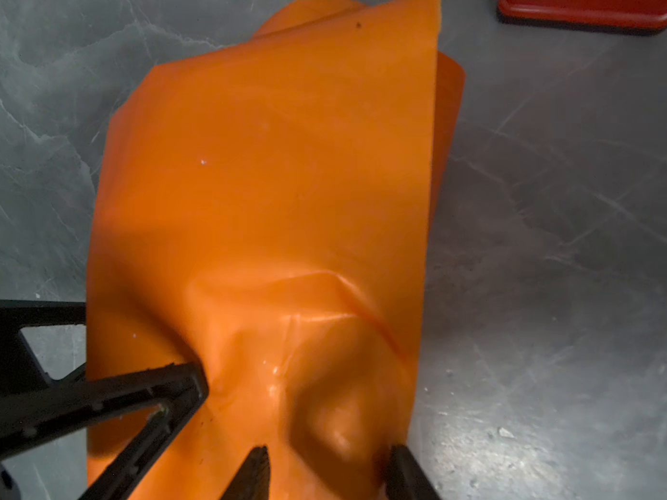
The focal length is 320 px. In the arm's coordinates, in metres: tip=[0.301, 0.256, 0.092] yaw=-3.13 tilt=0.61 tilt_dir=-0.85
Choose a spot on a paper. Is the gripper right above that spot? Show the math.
Paper: at (267, 200)
Going straight down, the gripper lands at: (323, 461)
Offset right in the image ≈ -0.015 m
Offset up in the image ≈ 0.072 m
Image right, in the arm's axes = (cos(yaw), sin(yaw)) = (cos(-3.13), sin(-3.13)) = (-1.000, -0.012)
Image up, in the arm's axes = (-sin(yaw), cos(yaw)) = (0.012, -1.000)
Move = offset right × image right + offset up × image up = -0.015 × (-1.000, -0.012) + 0.072 × (0.012, -1.000) = (0.016, -0.072) m
New position = tip + move = (0.301, 0.256) + (0.016, -0.072) = (0.317, 0.184) m
Length of the move = √(0.016² + (-0.072)²) = 0.074 m
Lined up (within 0.02 m)? 0.074 ≥ 0.02, so no
